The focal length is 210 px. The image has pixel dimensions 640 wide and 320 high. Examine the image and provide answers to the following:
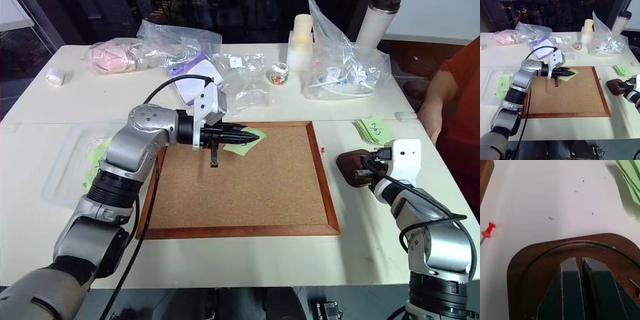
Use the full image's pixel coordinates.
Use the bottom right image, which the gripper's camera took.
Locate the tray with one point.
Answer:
[538, 282]

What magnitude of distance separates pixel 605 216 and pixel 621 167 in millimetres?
61

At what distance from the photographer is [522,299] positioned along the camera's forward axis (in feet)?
0.414

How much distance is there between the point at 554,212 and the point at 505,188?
0.058m

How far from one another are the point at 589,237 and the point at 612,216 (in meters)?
0.039

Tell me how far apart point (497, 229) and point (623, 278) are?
0.349 ft

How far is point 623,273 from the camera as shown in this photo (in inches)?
5.82

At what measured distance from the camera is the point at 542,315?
0.204ft

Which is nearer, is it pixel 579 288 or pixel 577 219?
pixel 579 288

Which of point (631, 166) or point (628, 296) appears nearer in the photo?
point (628, 296)

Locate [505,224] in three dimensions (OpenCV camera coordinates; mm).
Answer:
(-47, -13, 176)

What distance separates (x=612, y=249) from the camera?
0.161 meters

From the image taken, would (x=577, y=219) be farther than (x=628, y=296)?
Yes

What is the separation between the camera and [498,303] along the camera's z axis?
0.133m

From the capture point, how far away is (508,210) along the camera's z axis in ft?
0.613

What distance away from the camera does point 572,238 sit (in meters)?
0.163

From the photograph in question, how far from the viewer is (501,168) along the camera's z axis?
22.4cm

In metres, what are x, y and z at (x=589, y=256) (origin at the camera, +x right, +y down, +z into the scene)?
(0.022, 0.012, 0.154)
